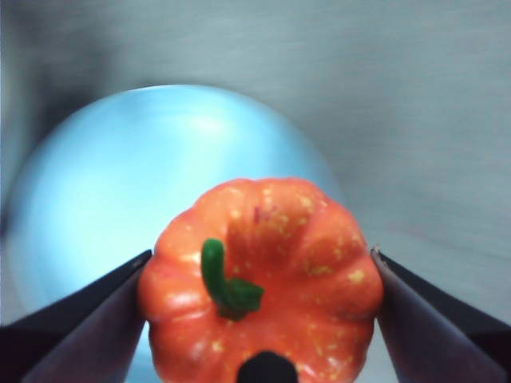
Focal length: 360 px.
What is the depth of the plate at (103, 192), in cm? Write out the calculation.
Real span ≈ 21.0 cm
Edges: (9, 225), (291, 125)
Apparent span = sqrt((291 - 9)^2 + (225 - 125)^2) = 299 px
Depth = focal length * real span / apparent span = 360 * 21.0 / 299 = 25.3 cm
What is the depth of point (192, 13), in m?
0.288
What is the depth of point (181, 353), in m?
0.093
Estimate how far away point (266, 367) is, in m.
0.077
